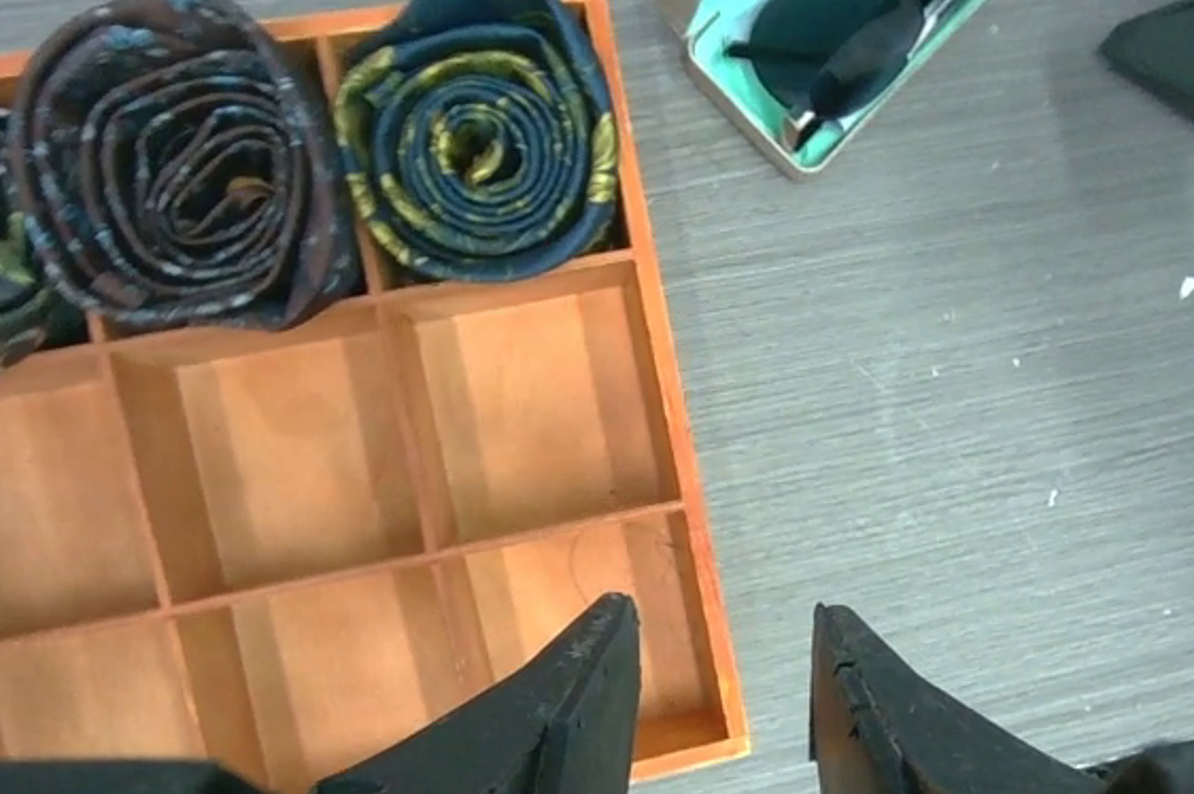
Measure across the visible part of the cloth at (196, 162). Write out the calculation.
Actual span ~ 8.7 cm
Opposite edges: (21, 201), (330, 133)
Span in pixels = sqrt((330 - 21)**2 + (201 - 133)**2) = 316 px
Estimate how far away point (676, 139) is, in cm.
34.4
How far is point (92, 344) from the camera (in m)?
0.275
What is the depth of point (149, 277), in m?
0.274
